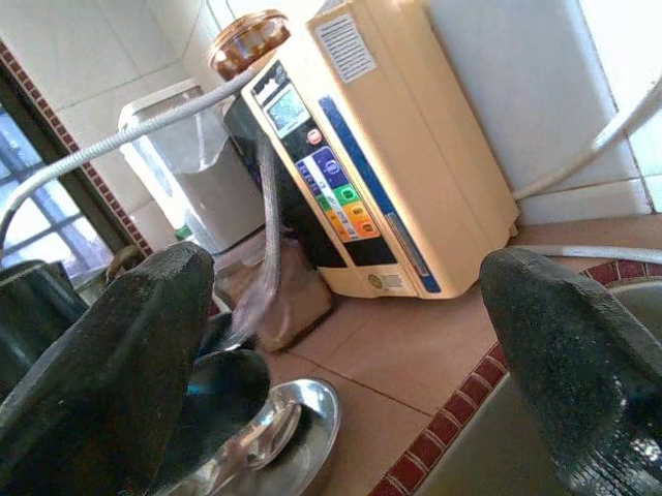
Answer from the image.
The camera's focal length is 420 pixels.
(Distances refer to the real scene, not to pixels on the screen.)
how far is it the point at (242, 277) to the point at (191, 229)
Answer:
Around 119 mm.
Depth-wise, which is further back, the point at (415, 146) or the point at (203, 140)?
Answer:
The point at (203, 140).
Range to the point at (488, 128)?
Answer:
Around 450 mm.
Depth estimate for the point at (275, 191), please.
Answer:
Around 527 mm.
